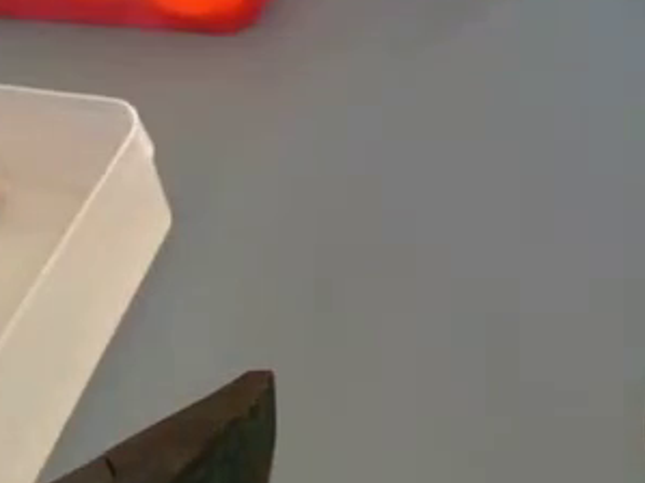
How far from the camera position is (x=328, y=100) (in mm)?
413

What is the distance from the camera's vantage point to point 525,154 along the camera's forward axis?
362mm

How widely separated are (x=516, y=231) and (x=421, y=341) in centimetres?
7.5

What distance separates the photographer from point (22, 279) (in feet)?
1.209

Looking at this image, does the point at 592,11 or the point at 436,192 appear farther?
the point at 592,11

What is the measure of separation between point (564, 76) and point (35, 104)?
278 mm

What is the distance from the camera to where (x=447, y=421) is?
0.928ft

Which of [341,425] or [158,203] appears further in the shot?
[158,203]

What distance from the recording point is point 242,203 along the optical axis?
37.5 centimetres

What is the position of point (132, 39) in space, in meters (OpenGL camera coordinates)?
(-0.122, 0.130, -0.479)

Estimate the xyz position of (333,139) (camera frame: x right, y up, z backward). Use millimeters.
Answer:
(7, 56, -393)

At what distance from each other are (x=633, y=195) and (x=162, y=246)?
238 millimetres

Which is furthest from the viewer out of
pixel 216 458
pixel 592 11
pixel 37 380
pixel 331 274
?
pixel 592 11

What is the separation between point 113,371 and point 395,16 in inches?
10.83

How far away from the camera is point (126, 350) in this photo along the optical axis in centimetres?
33.3

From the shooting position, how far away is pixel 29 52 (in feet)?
1.603

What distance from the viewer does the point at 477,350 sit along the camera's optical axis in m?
0.300

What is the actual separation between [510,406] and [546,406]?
0.015 meters

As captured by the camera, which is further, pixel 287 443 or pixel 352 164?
pixel 352 164

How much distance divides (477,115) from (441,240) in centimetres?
8.8

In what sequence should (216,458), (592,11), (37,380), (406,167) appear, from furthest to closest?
(592,11) > (406,167) > (37,380) > (216,458)

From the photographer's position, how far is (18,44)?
1.631 feet

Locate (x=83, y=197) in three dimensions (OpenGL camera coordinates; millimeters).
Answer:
(-128, 23, -394)
